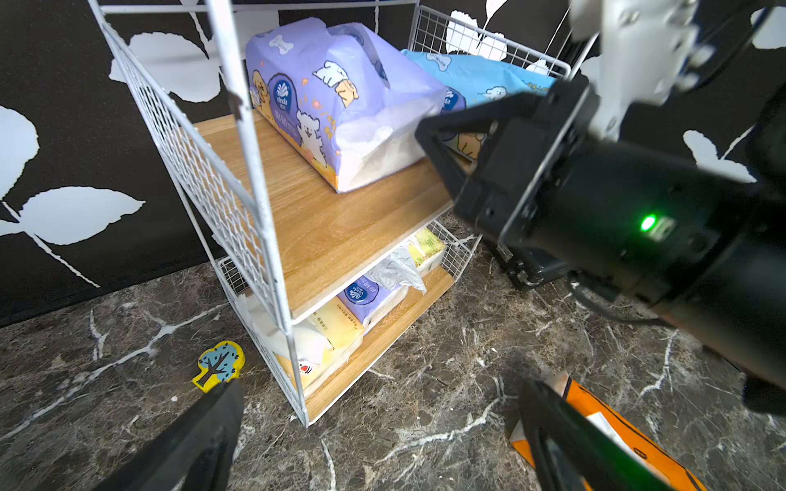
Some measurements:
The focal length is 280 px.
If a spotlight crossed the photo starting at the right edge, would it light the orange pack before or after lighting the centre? before
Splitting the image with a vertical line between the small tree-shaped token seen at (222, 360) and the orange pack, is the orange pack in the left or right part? right
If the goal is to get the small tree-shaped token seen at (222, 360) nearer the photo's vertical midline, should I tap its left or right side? left
